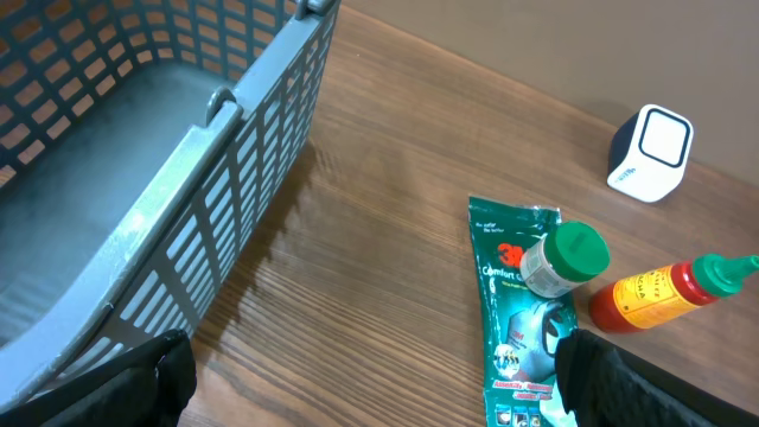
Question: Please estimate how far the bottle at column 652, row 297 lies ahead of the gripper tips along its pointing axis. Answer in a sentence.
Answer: It's 25.7 cm.

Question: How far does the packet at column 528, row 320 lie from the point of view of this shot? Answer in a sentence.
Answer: Its depth is about 45.0 cm.

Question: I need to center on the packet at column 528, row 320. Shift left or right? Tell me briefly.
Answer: right

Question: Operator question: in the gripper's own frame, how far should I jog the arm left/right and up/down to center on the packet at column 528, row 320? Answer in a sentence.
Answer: Move 17.2 cm right and 23.8 cm down.

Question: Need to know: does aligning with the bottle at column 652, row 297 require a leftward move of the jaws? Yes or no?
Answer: no

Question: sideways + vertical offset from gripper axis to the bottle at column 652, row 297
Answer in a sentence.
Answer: It's 29.0 cm right and 18.6 cm down.

